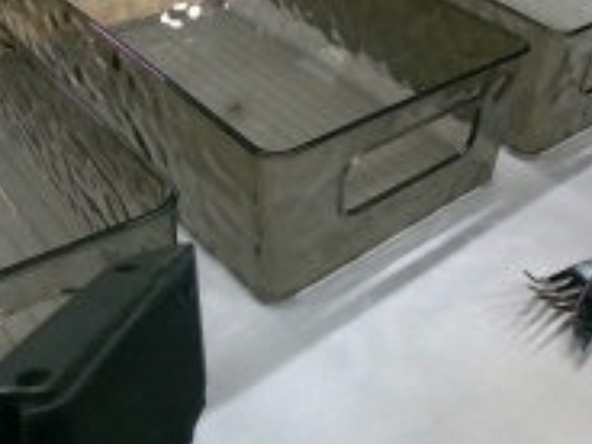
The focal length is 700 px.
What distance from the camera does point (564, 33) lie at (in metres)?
0.322

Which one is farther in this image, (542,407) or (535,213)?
(535,213)

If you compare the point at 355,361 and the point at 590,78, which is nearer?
the point at 355,361

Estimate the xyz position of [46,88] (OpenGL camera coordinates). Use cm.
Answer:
(-9.3, 5.1, -28.5)

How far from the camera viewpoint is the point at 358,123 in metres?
0.256

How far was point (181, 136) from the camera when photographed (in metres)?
0.283

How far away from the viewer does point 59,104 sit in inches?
10.98

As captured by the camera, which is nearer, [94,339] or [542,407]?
[94,339]

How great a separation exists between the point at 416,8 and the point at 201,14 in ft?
0.589

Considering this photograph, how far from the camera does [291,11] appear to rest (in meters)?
0.453

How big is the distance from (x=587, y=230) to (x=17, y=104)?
0.272 metres

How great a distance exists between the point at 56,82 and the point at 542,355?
21.2cm

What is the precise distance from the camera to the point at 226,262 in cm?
30.1

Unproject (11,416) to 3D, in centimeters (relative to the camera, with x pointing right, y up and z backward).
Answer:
(-2.5, -1.8, -6.8)

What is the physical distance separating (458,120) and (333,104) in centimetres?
10.1

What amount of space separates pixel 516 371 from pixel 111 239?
0.158m

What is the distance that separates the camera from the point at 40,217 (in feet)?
1.067

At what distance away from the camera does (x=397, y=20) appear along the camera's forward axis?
375 millimetres

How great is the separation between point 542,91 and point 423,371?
0.168m

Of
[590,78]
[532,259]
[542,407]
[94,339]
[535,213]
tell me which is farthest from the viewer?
[590,78]

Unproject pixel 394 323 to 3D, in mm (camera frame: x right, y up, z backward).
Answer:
(41, -42, -284)

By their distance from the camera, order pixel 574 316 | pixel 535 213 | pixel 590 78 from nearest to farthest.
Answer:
1. pixel 574 316
2. pixel 535 213
3. pixel 590 78

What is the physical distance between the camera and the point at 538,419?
0.247m
